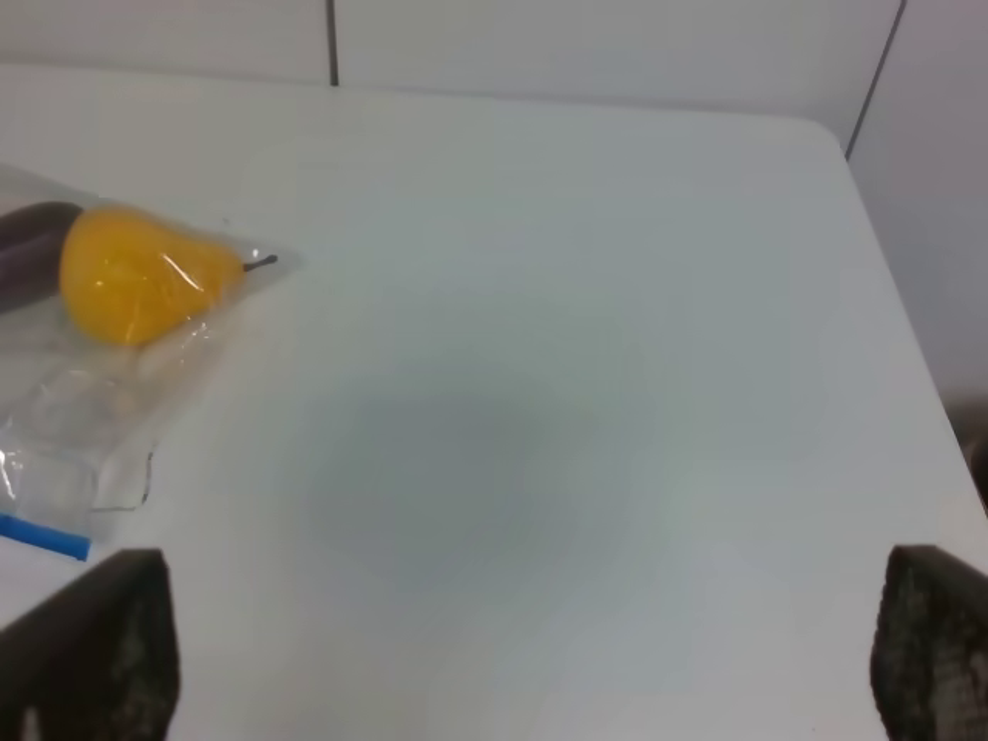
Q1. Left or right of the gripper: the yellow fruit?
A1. Left.

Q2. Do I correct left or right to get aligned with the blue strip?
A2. Left.

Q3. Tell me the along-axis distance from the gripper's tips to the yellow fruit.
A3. Approximately 379mm.

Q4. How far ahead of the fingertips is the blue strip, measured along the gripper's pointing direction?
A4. Approximately 271mm.

